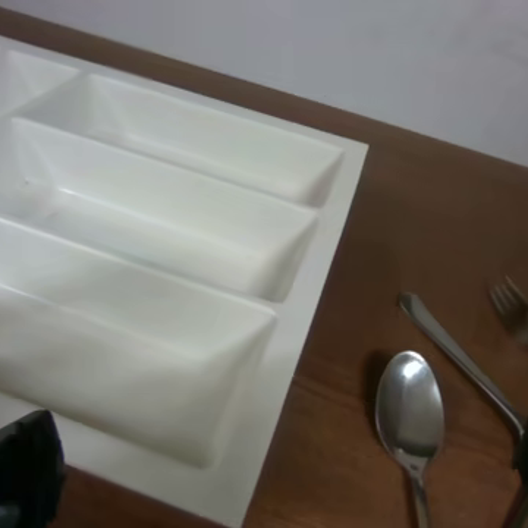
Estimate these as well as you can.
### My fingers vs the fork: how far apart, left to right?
Right by 0.177 meters.

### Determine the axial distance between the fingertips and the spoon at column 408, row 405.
0.132 meters.

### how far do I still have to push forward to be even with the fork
0.235 meters.

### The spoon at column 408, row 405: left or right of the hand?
Right.

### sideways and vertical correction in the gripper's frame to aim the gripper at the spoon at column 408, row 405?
Right by 0.064 meters, down by 0.107 meters.

